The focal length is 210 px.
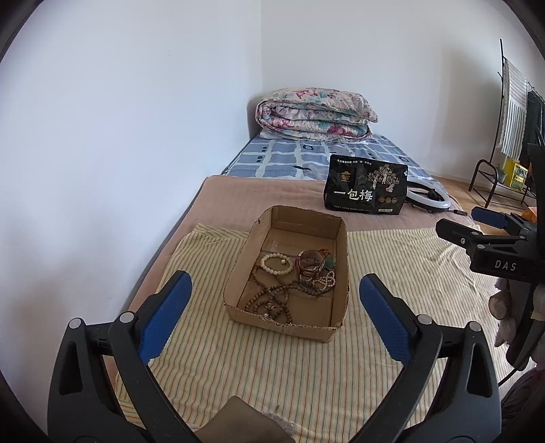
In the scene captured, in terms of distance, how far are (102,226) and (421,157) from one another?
7.232 ft

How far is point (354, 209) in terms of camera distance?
546 millimetres

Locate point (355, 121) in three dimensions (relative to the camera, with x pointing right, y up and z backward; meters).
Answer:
(0.484, 0.556, -1.099)

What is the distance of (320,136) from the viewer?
1.182 metres

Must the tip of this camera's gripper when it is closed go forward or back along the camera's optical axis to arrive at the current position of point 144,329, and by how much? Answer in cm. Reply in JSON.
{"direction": "back", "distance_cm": 7.1}

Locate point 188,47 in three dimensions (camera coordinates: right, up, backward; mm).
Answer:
(-240, 474, -415)

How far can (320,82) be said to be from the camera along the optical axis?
1377 mm

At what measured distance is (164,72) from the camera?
0.355 m

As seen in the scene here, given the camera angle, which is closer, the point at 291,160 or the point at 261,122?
the point at 291,160

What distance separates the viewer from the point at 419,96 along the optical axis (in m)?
1.266

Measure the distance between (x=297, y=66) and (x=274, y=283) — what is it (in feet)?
5.251

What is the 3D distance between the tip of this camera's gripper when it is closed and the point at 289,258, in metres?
0.283

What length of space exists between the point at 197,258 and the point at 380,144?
4.474ft

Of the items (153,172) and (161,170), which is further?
(161,170)

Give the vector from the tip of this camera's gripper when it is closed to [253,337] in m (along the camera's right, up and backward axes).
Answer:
(-0.030, -0.150, -0.148)

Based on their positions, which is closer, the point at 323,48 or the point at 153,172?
the point at 153,172

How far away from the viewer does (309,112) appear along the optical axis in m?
1.115

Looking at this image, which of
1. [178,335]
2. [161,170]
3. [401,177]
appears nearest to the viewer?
[178,335]

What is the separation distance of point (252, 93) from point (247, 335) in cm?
129.9

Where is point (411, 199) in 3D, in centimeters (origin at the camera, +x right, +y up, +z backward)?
(44.2, 5.0, -56.7)

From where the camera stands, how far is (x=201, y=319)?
29.9 centimetres

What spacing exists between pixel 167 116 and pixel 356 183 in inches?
20.05

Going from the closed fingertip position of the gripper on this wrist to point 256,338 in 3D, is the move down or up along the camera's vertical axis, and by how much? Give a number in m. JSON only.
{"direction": "down", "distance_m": 0.152}

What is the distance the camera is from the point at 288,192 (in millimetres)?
643

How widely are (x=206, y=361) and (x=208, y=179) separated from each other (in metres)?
0.558

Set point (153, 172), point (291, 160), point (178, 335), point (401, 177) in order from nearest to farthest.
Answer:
1. point (178, 335)
2. point (153, 172)
3. point (401, 177)
4. point (291, 160)

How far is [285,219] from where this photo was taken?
1.536 feet
